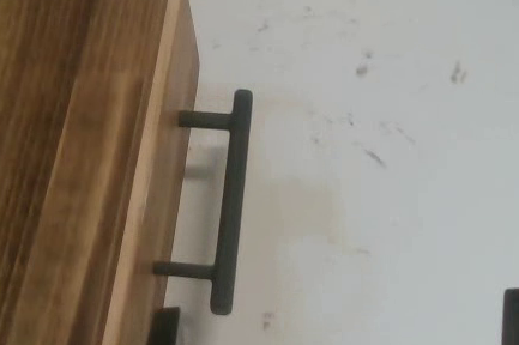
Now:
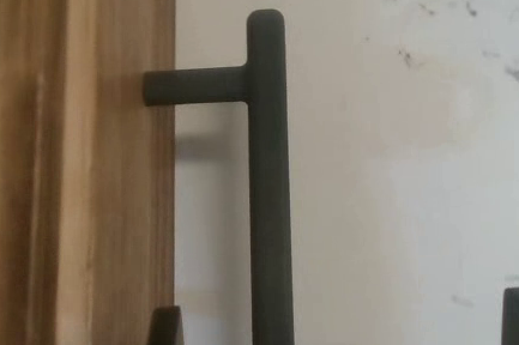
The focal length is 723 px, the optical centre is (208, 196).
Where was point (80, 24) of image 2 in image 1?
[163, 66]
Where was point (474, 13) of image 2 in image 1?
[352, 124]
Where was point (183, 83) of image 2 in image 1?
[198, 117]
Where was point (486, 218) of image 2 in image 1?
[347, 220]
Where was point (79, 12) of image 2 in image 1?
[163, 61]
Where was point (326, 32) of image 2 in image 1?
[274, 124]
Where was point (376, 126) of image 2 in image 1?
[295, 171]
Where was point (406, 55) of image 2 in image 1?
[316, 140]
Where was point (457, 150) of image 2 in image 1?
[336, 187]
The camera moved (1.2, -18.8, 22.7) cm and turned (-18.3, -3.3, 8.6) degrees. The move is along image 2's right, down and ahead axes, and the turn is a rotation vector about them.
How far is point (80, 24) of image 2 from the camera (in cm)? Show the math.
Same point in image 1: (163, 66)
Lens distortion: small
With the camera's turn undone = (163, 66) rotated by (18.3, 3.3, -8.6) degrees = (162, -188)
Shift in y = -188 - 24 = -212 px
Pixels from centre = -188 - 196 = -384 px
Depth = (focal length * move down - pixels from centre * move ahead) / shift = (723 * (-18.8) - (-384) * 22.7) / (-212) = (-13592.4 - (-8716.8)) / (-212) = -4875.6 / (-212) = 23.0 cm
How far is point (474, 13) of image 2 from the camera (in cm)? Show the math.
Same point in image 1: (352, 124)
Lens distortion: small
With the camera's turn undone = (352, 124) rotated by (18.3, 3.3, -8.6) degrees = (379, -155)
Shift in y = -155 - 13 = -168 px
Pixels from centre = -155 - 196 = -351 px
Depth = (focal length * move down - pixels from centre * move ahead) / shift = (723 * (-18.8) - (-351) * 22.7) / (-168) = (-13592.4 - (-7967.7)) / (-168) = -5624.7 / (-168) = 33.5 cm
